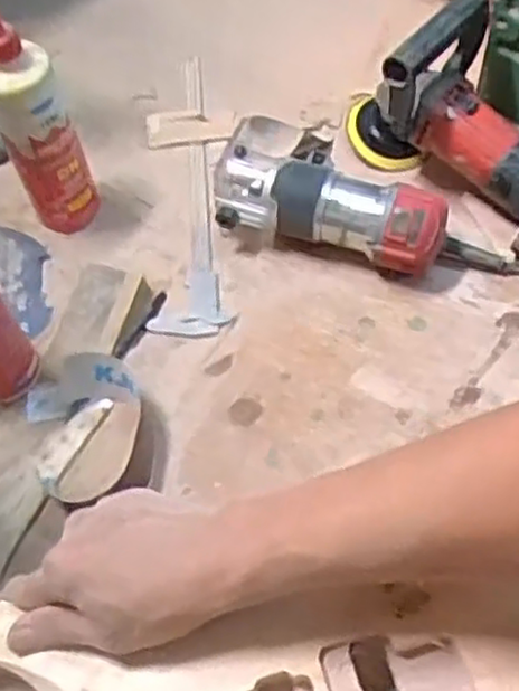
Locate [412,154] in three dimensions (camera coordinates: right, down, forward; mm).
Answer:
(155, -192, 838)

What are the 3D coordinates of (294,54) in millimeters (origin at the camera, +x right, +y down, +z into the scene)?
(45, -367, 1063)

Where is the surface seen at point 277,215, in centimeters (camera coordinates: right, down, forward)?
(1.8, -12.1, 77.4)

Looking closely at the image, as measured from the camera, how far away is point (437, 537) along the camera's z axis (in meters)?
0.369

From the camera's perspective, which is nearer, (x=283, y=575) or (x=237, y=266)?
(x=283, y=575)

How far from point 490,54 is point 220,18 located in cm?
39.0

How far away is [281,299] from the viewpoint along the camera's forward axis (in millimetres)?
777

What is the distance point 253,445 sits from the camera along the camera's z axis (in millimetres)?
700

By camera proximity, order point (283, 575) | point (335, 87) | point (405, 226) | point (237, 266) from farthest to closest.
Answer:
1. point (335, 87)
2. point (237, 266)
3. point (405, 226)
4. point (283, 575)

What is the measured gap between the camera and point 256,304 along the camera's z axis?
77.4 centimetres

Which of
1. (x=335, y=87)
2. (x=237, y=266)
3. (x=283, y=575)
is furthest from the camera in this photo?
(x=335, y=87)

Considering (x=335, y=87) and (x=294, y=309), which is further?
(x=335, y=87)

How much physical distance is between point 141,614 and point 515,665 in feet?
0.659

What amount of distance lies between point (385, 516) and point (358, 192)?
0.445 meters

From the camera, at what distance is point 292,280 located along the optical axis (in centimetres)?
78.5

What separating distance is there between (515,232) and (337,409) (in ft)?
0.837

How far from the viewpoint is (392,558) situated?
380 millimetres

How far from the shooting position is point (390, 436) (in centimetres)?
69.9

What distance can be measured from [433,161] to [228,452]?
362 millimetres

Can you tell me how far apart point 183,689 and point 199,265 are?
0.453 m

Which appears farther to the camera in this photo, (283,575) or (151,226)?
(151,226)

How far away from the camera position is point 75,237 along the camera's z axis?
2.717ft

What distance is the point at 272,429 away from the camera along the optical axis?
0.707m
